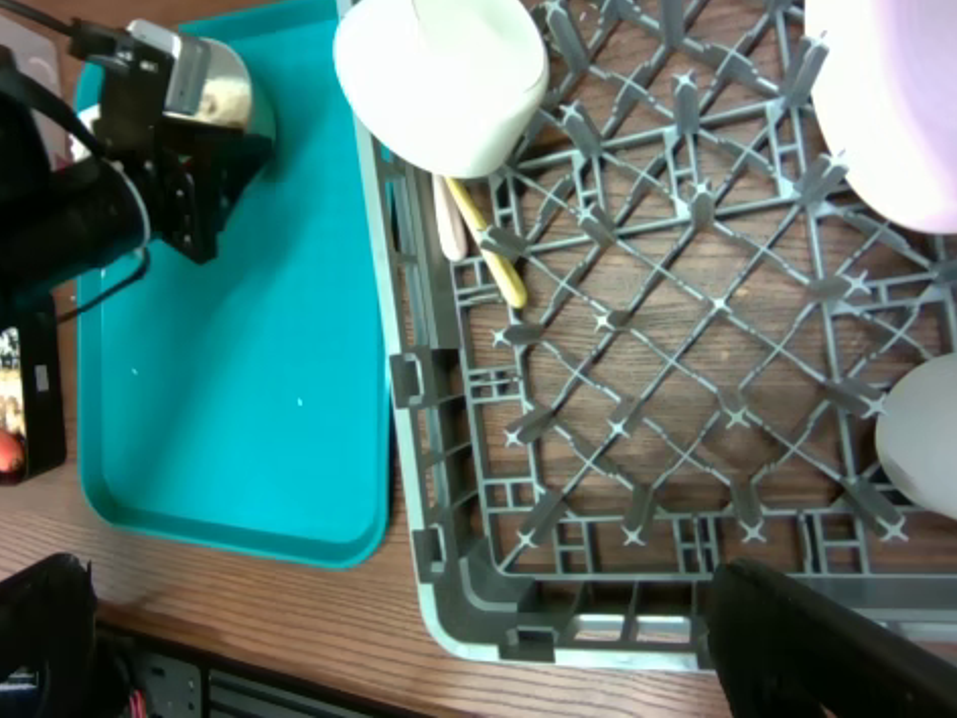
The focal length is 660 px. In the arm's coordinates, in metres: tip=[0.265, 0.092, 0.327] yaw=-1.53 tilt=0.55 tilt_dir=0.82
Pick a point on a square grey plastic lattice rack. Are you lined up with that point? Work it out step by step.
Square grey plastic lattice rack: pixel (637, 416)
Where the gripper would land: (617, 384)
Offset right in the image: about 0.012 m
Offset up in the image: about -0.019 m
Image right, in the arm's axes = (cos(yaw), sin(yaw)) = (cos(-1.53), sin(-1.53)) = (0.041, -0.999)
Image up, in the arm's axes = (-sin(yaw), cos(yaw)) = (0.999, 0.041)
Move = offset right * image right + offset up * image up = 0.012 * (0.041, -0.999) + (-0.019) * (0.999, 0.041) = (-0.018, -0.013) m
New position = tip + move = (0.265, 0.092) + (-0.018, -0.013) = (0.247, 0.079) m
Length of the move = sqrt((-0.018)^2 + (-0.013)^2) = 0.022 m
Lined up (within 0.02 m)? 0.022 >= 0.02, so no
